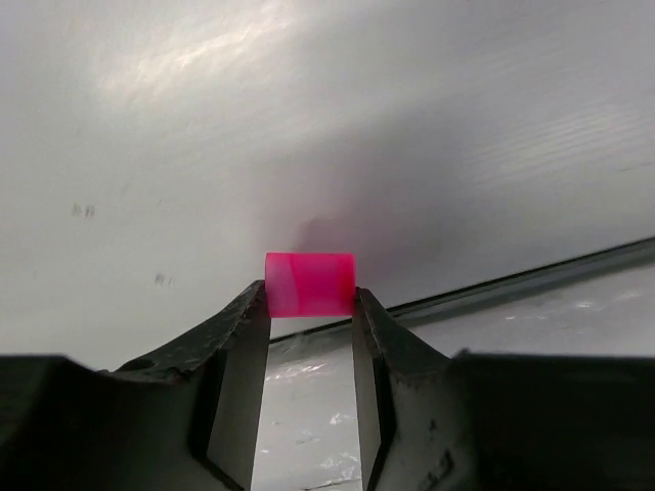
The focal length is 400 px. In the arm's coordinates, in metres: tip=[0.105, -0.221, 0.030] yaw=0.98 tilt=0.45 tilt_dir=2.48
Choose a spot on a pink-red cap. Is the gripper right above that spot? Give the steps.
Pink-red cap: at (308, 285)
Spot straight below the gripper: (311, 293)
Offset right in the image ≈ -0.001 m
Offset up in the image ≈ 0.008 m
Image right, in the arm's axes = (cos(yaw), sin(yaw)) = (cos(0.98), sin(0.98)) = (0.557, 0.830)
Image up, in the arm's axes = (-sin(yaw), cos(yaw)) = (-0.830, 0.557)
Move = offset right × image right + offset up × image up = -0.001 × (0.557, 0.830) + 0.008 × (-0.830, 0.557) = (-0.007, 0.004) m
Goal = tip + move = (0.105, -0.221) + (-0.007, 0.004) = (0.098, -0.217) m
Distance to move = √((-0.007)² + 0.004²) = 0.008 m
Lined up (within 0.02 m)? 0.008 < 0.02, so yes
